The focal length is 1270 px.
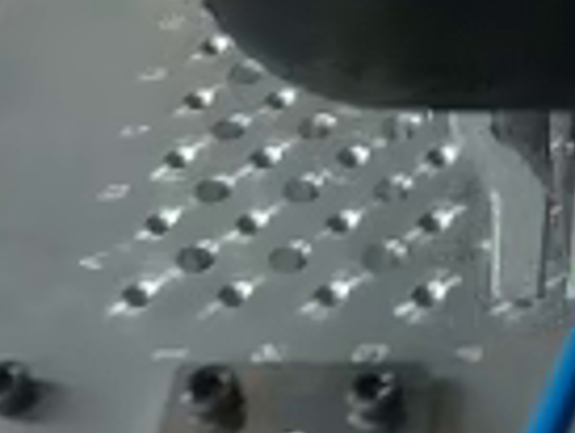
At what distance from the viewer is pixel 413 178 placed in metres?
0.282

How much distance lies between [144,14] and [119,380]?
0.117 metres

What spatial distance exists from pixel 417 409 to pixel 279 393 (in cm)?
2.6

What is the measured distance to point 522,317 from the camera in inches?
9.90

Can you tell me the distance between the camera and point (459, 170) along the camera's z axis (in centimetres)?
28.3

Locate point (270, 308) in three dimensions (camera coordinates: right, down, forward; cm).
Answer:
(-0.3, 1.9, 26.3)

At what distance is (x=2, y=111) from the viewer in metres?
0.319

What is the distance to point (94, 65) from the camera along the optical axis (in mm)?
327

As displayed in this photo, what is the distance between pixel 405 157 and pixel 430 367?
0.059m

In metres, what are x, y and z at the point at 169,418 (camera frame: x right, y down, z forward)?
(-0.022, 0.038, 0.244)

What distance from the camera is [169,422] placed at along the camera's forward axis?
0.243m

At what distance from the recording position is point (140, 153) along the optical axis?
0.301 meters

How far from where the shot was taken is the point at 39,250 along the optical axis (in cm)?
28.5

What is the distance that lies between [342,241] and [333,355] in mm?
30

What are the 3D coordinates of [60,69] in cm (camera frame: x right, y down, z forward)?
(-5.6, -3.7, 32.7)

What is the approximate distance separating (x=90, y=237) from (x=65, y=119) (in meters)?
0.041

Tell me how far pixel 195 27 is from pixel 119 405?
0.382 feet

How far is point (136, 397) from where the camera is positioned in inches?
9.94
